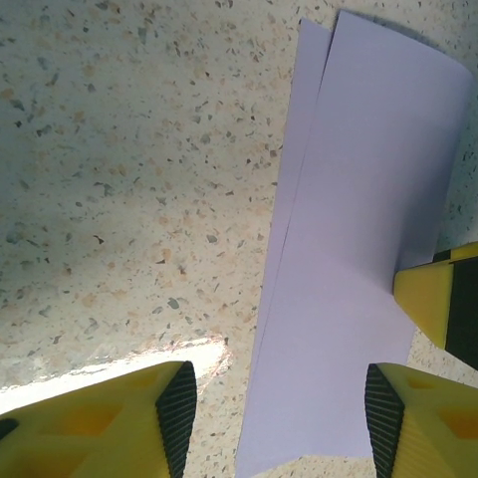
To center the sheet near (364, 199) on the gripper's axis, what sideways and vertical motion is required? (in centimetres) A rough figure will do. right by 4 and up by 0
how much further does the gripper need to advance to be level with the sheet near (364, 199)
(in centimetres) A rough figure will do. 11
